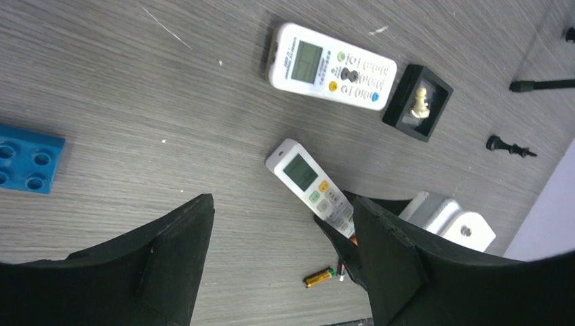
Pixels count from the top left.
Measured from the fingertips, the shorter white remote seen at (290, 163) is 11.7cm away.
